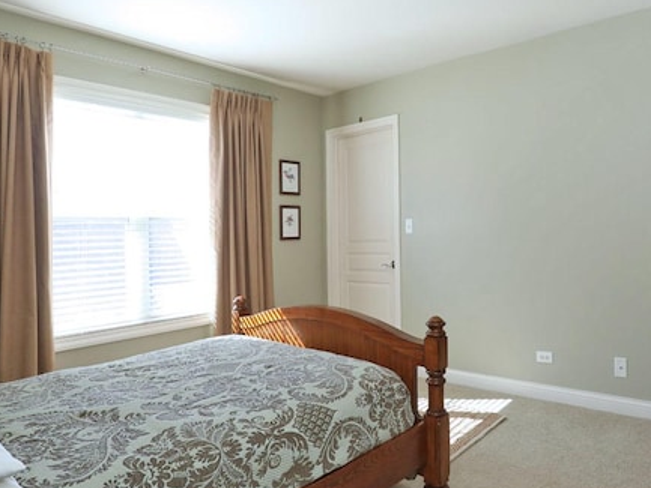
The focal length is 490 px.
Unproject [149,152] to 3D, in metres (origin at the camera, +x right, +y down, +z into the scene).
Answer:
(-1.29, -0.68, 3.85)

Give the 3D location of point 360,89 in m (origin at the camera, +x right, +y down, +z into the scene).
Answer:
(0.34, -1.46, 4.69)

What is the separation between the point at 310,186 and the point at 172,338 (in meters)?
1.90

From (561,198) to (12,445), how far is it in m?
3.26

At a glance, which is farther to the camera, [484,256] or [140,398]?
[484,256]

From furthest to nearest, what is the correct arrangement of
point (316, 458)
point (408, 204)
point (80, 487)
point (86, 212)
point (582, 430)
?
point (408, 204) → point (86, 212) → point (582, 430) → point (316, 458) → point (80, 487)

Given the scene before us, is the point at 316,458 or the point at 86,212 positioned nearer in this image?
the point at 316,458

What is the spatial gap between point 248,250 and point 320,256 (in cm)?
95

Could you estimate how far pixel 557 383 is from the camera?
335 centimetres

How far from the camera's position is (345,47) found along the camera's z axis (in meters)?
3.72

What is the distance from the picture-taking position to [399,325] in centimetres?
435

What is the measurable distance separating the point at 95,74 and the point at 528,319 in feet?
11.4

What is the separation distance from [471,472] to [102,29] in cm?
356

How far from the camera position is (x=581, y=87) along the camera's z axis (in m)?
3.24

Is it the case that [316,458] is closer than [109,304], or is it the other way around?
[316,458]

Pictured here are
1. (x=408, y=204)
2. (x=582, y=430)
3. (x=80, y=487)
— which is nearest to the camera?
(x=80, y=487)

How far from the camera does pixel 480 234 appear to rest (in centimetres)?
378

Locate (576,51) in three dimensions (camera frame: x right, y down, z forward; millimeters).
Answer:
(1728, -1324, 3261)

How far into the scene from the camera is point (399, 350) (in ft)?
7.34

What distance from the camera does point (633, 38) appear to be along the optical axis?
3.01 m

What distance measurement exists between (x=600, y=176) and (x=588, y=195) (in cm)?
15

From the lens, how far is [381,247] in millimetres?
4541

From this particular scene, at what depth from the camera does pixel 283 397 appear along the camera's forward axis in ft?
6.07
